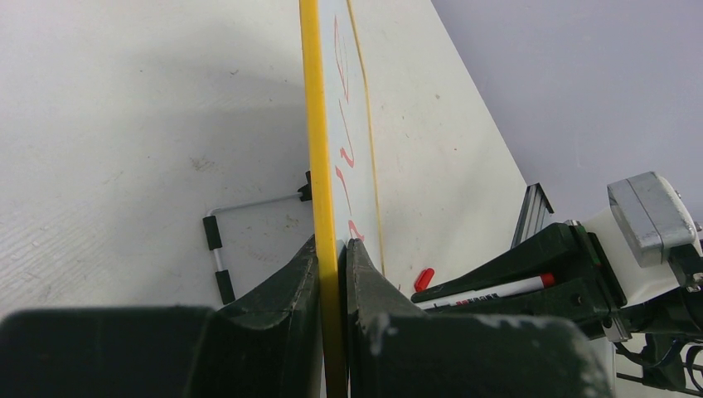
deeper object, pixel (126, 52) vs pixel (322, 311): pixel (126, 52)
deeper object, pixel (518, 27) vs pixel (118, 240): pixel (518, 27)
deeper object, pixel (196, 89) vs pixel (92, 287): pixel (196, 89)
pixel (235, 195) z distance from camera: 0.313 m
